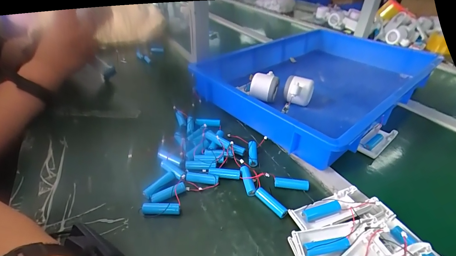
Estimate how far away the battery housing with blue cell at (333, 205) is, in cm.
31.6
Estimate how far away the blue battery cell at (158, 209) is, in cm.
32.3
